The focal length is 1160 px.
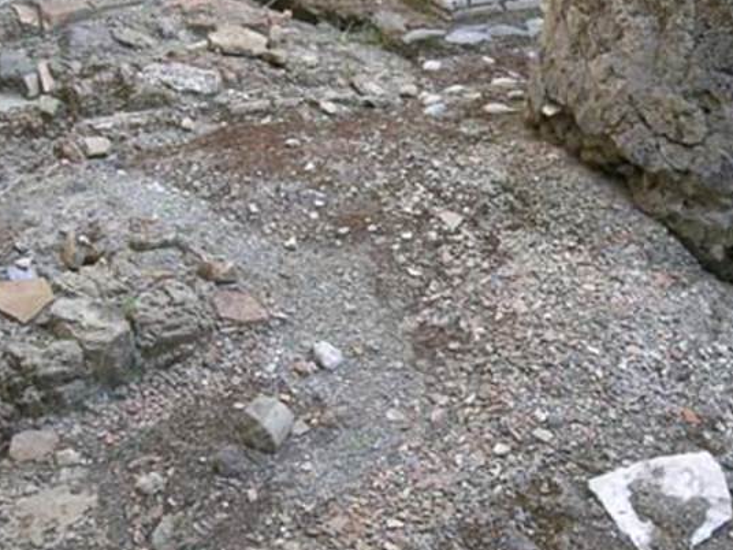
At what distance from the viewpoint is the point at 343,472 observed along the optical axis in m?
2.69

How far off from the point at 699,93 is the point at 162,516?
6.01ft

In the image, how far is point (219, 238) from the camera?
3.45m

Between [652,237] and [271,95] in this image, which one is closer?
[652,237]

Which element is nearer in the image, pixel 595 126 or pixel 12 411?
pixel 12 411

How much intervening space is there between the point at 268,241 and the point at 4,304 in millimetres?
761

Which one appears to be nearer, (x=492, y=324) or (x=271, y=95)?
(x=492, y=324)

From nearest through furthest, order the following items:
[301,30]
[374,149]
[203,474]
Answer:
[203,474] → [374,149] → [301,30]

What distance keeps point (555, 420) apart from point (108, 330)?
1140mm

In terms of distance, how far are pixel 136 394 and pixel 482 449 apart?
2.90 feet

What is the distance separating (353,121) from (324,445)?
1.76 meters

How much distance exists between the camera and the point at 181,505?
2.62 m

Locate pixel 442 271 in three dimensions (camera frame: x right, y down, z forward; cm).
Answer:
(22, -1, 333)

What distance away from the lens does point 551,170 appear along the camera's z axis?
3654 millimetres

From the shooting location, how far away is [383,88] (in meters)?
4.54

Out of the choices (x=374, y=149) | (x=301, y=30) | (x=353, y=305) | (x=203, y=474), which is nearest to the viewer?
(x=203, y=474)

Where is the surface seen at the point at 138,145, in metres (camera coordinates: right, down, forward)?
(-0.77, -0.44, 4.05)

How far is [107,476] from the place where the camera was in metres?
2.73

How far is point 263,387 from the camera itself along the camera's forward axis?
115 inches

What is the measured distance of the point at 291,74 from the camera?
4592 millimetres

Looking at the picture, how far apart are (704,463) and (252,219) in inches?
61.5

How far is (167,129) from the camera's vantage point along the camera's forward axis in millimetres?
4175

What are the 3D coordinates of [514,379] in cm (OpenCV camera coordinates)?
(37, 26, 290)
